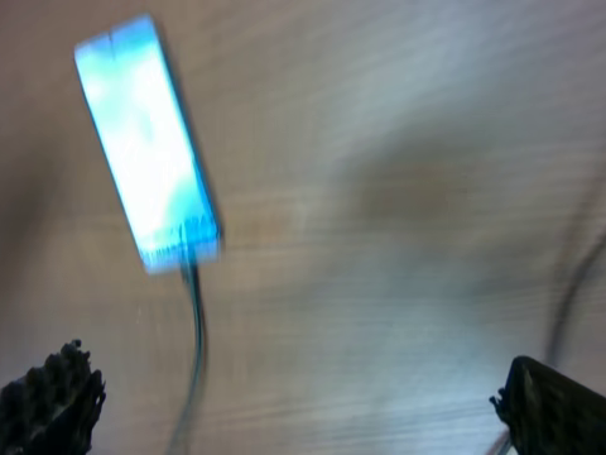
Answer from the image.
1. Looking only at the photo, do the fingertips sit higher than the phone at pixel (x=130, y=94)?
No.
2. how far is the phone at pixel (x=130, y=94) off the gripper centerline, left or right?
Left by 5.3 inches.
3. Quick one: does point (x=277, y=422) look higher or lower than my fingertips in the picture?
Lower.
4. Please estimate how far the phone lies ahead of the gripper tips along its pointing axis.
9.7 inches.
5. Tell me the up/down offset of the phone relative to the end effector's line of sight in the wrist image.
Up by 1.3 inches.
